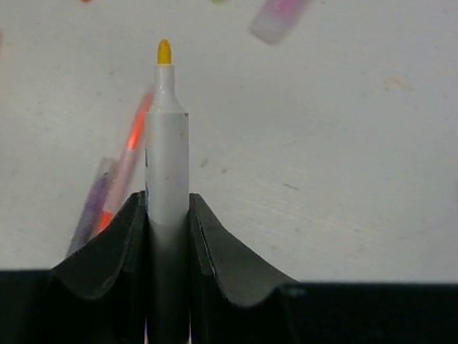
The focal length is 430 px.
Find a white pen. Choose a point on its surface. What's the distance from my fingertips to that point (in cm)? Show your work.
Where the fingertips would meet: at (166, 187), depth ~ 14.9 cm
White pen: at (167, 118), depth ~ 11.7 cm
Ahead = object depth - fingertip depth = 11.7 - 14.9 = -3.2 cm
Right of the fingertips ~ 0.1 cm
Down from the fingertips ~ -2.3 cm
Total distance = sqrt(ahead**2 + right**2 + down**2) = sqrt((-3.2)**2 + 0.1**2 + (-2.3)**2) = 3.9 cm
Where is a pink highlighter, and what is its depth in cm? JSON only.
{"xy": [283, 4], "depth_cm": 32.2}
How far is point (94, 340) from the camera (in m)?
0.050
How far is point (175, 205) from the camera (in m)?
0.118
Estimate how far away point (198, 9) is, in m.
0.340
